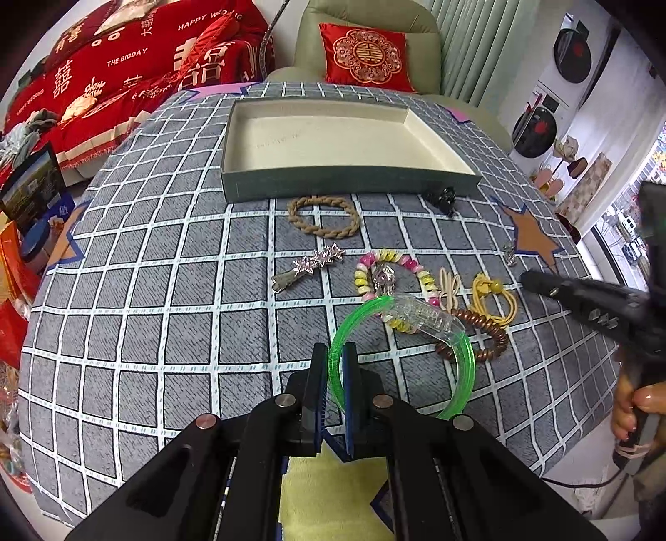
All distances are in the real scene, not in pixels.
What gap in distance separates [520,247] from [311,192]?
25.3 centimetres

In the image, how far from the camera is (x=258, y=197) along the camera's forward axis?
0.694 ft

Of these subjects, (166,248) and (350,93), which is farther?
(350,93)

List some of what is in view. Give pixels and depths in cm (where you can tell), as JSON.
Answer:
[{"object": "braided brown bracelet", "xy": [324, 217]}, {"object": "empty grey-green tray", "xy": [350, 181], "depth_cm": 22.4}, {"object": "star hair clip", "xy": [310, 266], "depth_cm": 18.0}, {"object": "copper spiral tie", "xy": [489, 328]}, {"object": "yellow hair tie", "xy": [495, 300]}, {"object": "pink-and-yellow bead bracelet", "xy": [362, 279]}]

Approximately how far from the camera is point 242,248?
18.9 centimetres

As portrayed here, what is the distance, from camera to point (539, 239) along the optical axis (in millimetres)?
276

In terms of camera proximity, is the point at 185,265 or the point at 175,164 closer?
the point at 185,265

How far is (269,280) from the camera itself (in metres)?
0.178

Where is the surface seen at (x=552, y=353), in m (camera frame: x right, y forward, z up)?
(0.216, 0.182, -0.068)

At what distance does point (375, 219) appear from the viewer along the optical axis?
0.740ft

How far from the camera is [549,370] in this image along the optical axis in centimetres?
17.2

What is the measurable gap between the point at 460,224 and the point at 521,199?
0.693 feet

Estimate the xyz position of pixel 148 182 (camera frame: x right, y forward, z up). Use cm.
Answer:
(-21.0, 21.5, 11.6)

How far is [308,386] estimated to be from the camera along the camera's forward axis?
8.0 cm

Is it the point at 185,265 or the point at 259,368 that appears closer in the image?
the point at 259,368

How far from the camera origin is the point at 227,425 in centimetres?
6.4

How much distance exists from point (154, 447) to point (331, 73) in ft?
3.943

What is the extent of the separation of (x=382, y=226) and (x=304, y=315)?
11.0cm
